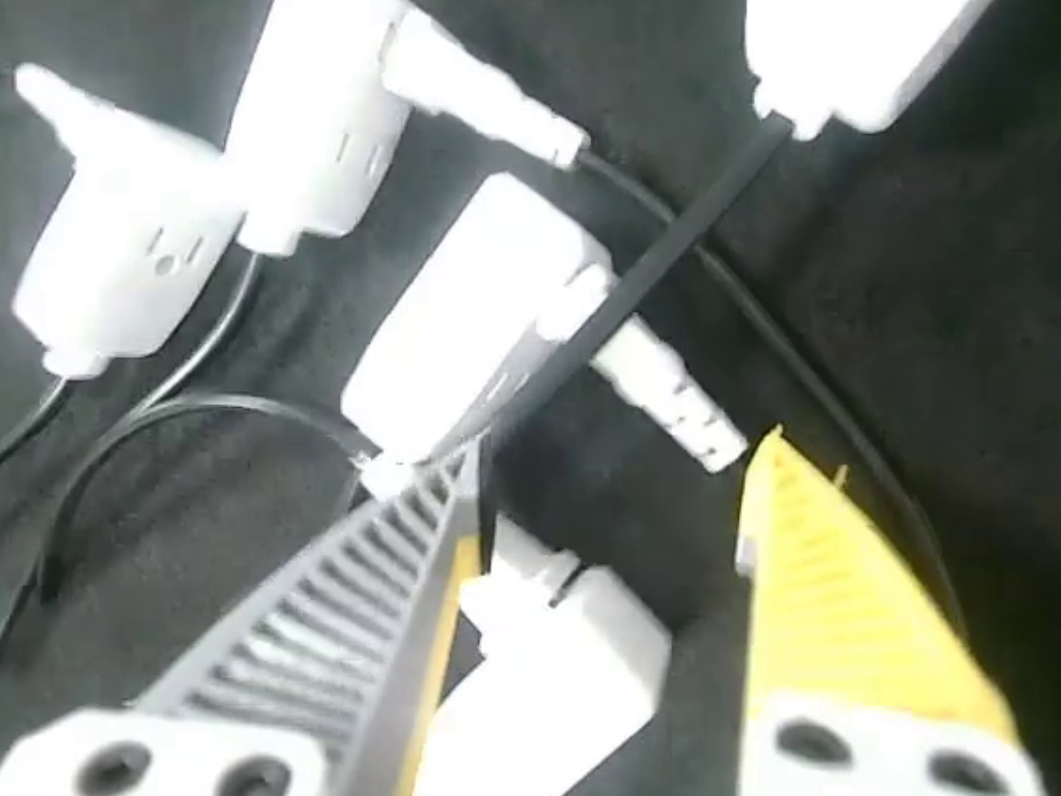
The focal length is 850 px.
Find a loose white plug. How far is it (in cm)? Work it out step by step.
Position in the image: (552, 644)
Endpoints: (482, 662), (657, 704)
Span in the image = sqrt((657 - 482)^2 + (704 - 662)^2) = 180 px
Actual span: about 3.0 cm
Depth = focal length * actual span / span in the image = 850 * 3.0 / 180 = 14.2 cm
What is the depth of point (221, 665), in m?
0.084
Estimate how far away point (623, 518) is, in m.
0.156
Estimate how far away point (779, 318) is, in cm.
15.1
